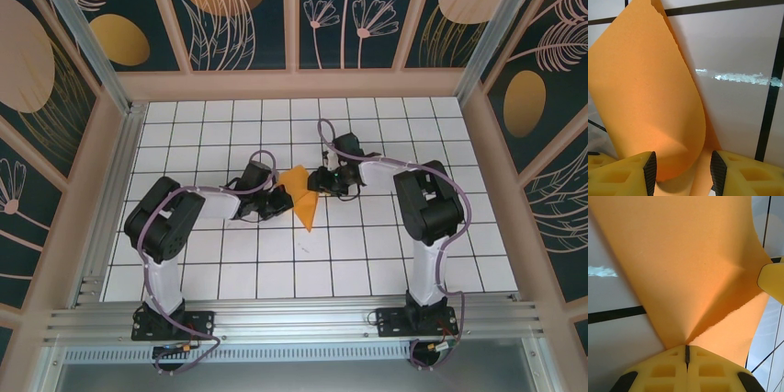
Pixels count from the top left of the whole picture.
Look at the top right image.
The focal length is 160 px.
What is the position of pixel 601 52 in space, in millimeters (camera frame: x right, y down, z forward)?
(-72, -39, 134)

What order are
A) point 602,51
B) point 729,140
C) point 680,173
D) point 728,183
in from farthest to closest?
point 602,51, point 680,173, point 729,140, point 728,183

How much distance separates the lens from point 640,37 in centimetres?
10.5

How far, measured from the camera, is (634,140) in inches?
5.17

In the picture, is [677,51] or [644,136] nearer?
[677,51]

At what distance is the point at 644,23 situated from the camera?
0.334ft

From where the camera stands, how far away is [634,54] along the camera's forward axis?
4.38 inches

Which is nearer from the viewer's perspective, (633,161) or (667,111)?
(633,161)

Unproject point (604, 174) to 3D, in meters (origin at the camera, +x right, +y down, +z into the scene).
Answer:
(-0.033, 0.032, 0.064)

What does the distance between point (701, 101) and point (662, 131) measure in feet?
0.12

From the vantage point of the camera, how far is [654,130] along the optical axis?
0.379 ft

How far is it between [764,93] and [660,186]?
10.5 cm

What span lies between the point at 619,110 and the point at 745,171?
0.11 metres

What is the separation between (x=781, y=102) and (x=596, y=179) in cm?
8.2

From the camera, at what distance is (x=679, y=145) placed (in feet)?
0.35

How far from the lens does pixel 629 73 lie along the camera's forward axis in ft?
0.39

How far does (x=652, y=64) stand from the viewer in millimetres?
105
